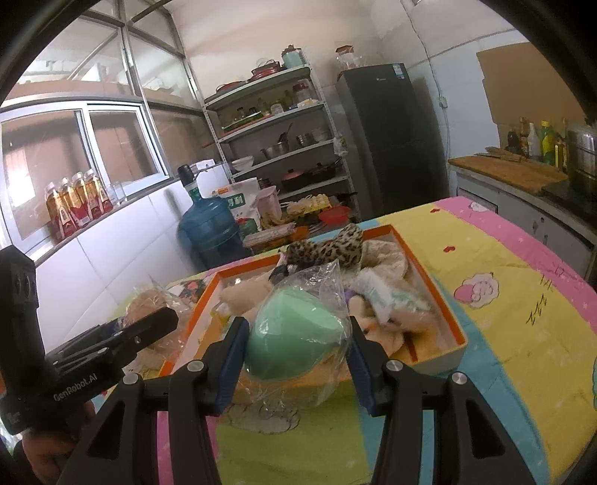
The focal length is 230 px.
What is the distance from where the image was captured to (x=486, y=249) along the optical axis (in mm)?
234

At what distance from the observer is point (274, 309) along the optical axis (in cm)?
10.8

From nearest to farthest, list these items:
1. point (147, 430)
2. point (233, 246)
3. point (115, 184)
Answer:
point (147, 430) → point (115, 184) → point (233, 246)

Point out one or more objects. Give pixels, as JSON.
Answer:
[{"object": "water jug", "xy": [208, 231]}, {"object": "clear bag", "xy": [295, 343]}]

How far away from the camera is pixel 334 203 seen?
1.50 metres

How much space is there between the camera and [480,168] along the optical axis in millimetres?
668

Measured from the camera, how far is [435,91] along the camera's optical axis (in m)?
1.23

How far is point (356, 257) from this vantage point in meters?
0.26

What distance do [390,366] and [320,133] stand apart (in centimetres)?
226.0

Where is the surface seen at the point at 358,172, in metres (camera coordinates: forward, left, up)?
(2.107, -0.624, 0.878)

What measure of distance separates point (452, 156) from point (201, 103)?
2248 millimetres

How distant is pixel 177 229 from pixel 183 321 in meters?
1.00

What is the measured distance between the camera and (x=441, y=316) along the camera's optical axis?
0.569 feet

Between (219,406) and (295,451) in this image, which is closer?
(219,406)

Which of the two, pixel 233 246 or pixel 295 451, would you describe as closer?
pixel 295 451

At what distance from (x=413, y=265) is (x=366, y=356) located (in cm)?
20.1

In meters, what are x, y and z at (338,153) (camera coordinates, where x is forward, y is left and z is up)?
(1.732, -0.359, 0.893)

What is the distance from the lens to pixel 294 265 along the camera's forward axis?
0.956ft
